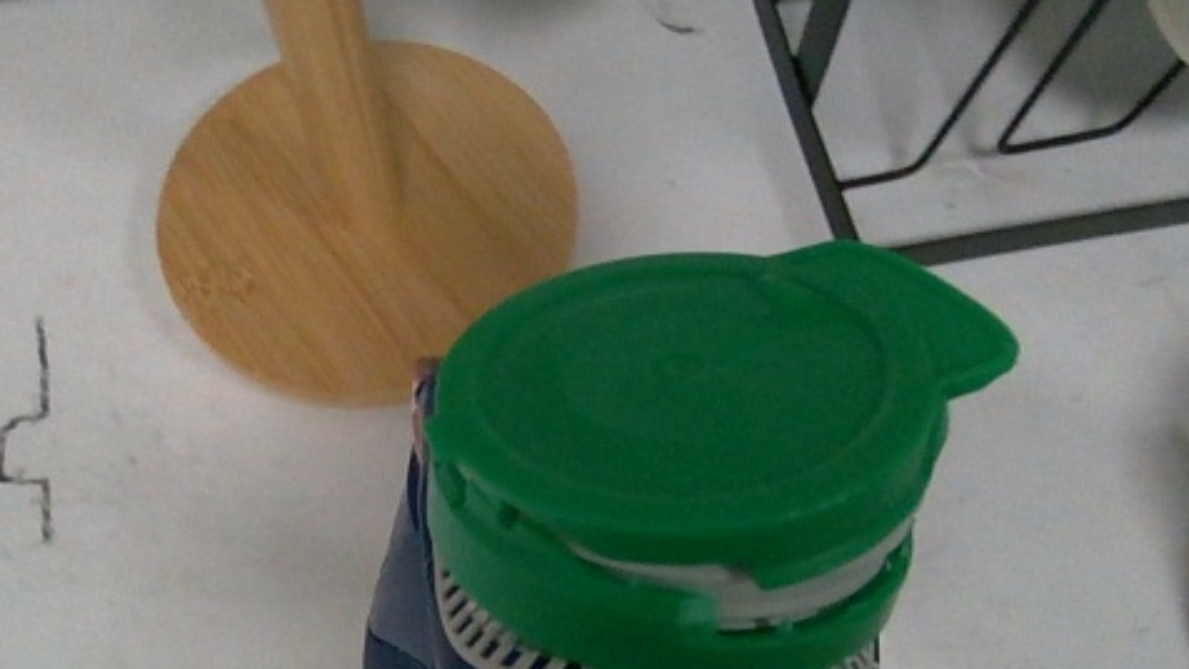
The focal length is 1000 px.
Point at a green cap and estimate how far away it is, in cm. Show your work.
Pixel: (663, 410)
Opposite edges: (434, 475), (936, 459)
Apparent size = √((936 − 434)² + (475 − 459)²) = 502 px
Physical size ≈ 3.4 cm
Depth = focal length × physical size / apparent size = 1000 × 3.4 / 502 = 6.8 cm
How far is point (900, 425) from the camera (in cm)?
6.4
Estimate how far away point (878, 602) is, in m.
0.065
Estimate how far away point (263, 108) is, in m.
0.305
